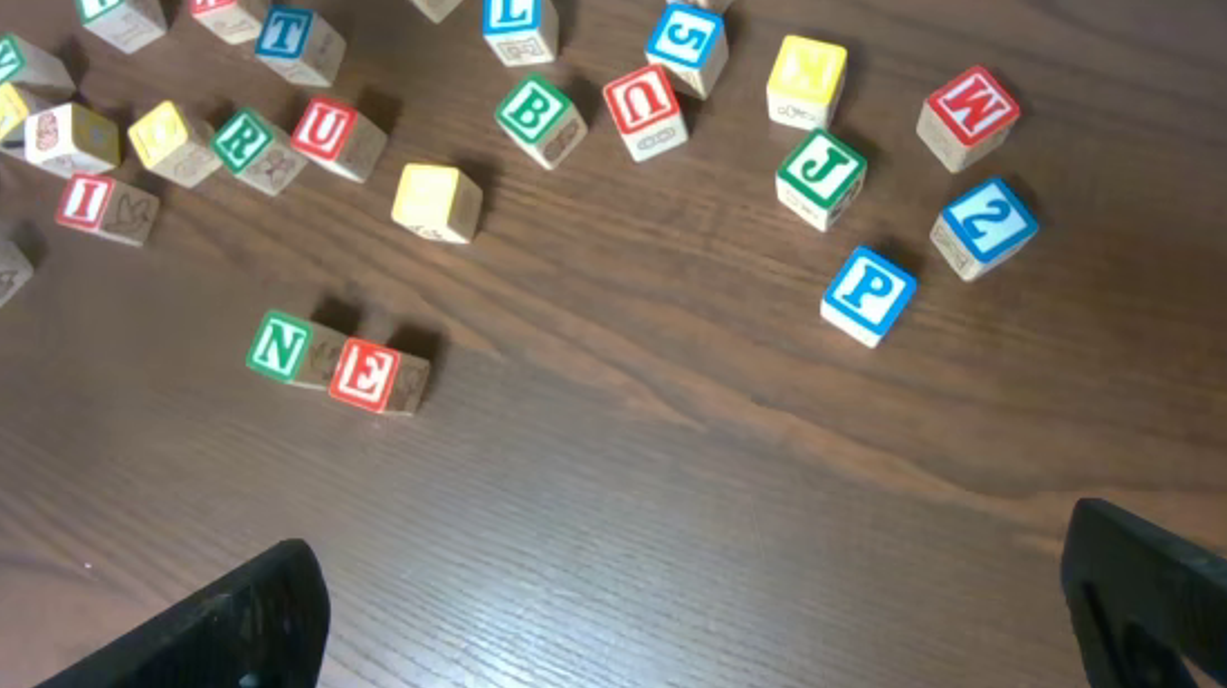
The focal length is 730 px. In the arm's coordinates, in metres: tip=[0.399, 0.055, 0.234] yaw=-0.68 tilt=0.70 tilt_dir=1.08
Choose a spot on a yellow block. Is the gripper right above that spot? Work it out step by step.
Yellow block: pixel (805, 79)
Going straight down, the gripper lands at: (757, 533)
Offset right in the image ≈ 0.028 m
Offset up in the image ≈ 0.201 m
Image right, in the arm's axes = (cos(yaw), sin(yaw)) = (cos(-0.68), sin(-0.68)) = (0.778, -0.629)
Image up, in the arm's axes = (-sin(yaw), cos(yaw)) = (0.629, 0.778)
Move = offset right · image right + offset up · image up = 0.028 · (0.778, -0.629) + 0.201 · (0.629, 0.778) = (0.148, 0.139) m
Goal = tip + move = (0.399, 0.055) + (0.148, 0.139) = (0.547, 0.194) m
Distance to move = √(0.148² + 0.139²) = 0.203 m
Lined up (within 0.02 m)? 0.203 ≥ 0.02, so no
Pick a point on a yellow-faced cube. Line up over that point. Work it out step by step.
Yellow-faced cube: pixel (439, 197)
Going straight down, the gripper lands at: (757, 533)
Offset right in the image ≈ -0.150 m
Offset up in the image ≈ 0.155 m
Image right, in the arm's axes = (cos(yaw), sin(yaw)) = (cos(-0.68), sin(-0.68)) = (0.778, -0.629)
Image up, in the arm's axes = (-sin(yaw), cos(yaw)) = (0.629, 0.778)
Move = offset right · image right + offset up · image up = -0.150 · (0.778, -0.629) + 0.155 · (0.629, 0.778) = (-0.019, 0.215) m
Goal = tip + move = (0.399, 0.055) + (-0.019, 0.215) = (0.380, 0.270) m
Distance to move = √((-0.019)² + 0.215²) = 0.216 m
Already lined up (within 0.02 m)? 0.216 ≥ 0.02, so no
